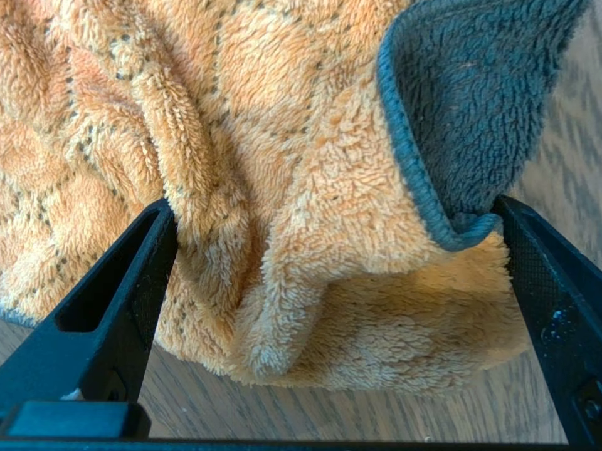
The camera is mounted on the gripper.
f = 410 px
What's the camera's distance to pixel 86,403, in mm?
About 62mm from the camera.

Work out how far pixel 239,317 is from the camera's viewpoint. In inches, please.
Close to 4.6in.

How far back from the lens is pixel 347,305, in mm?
It's 112mm away.

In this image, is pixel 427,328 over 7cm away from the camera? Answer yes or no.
Yes.

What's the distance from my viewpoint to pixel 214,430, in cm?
Roughly 17.6cm from the viewpoint.

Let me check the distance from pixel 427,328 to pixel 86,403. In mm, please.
About 83mm.

